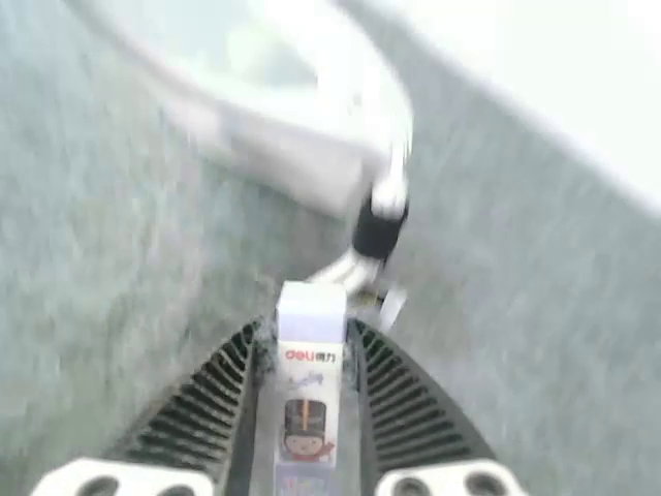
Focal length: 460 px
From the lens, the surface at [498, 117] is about 45.2 cm away.
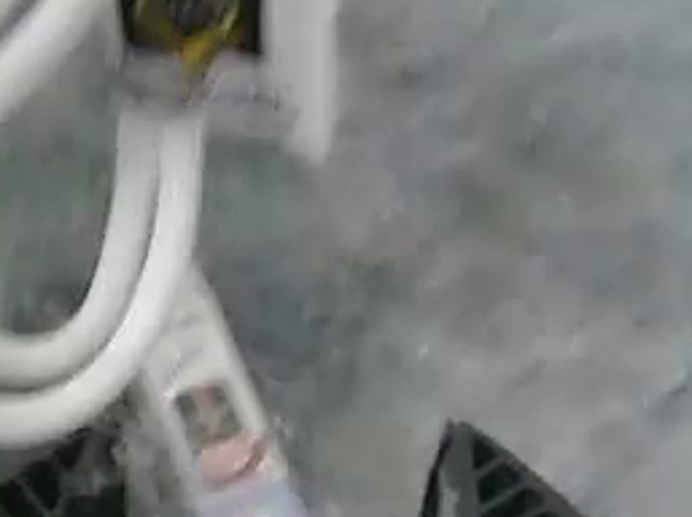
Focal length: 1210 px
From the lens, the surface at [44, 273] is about 21.5 cm away.
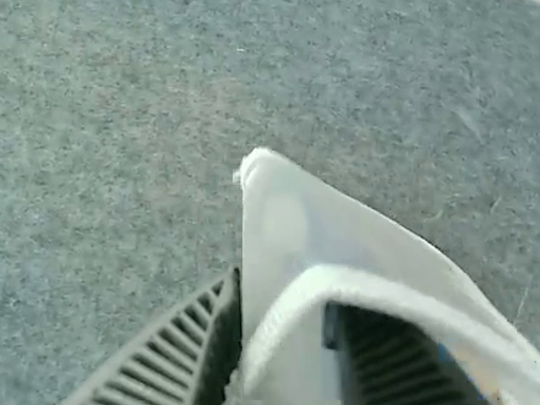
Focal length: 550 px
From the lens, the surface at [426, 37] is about 41.9 cm away.
